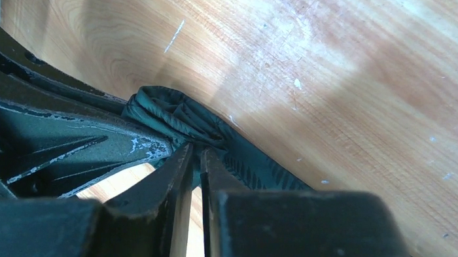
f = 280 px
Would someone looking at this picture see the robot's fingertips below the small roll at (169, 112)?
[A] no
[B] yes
B
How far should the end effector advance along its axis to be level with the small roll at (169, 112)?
16 mm
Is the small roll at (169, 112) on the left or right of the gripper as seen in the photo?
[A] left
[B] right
A
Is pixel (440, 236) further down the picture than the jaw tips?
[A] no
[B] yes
B
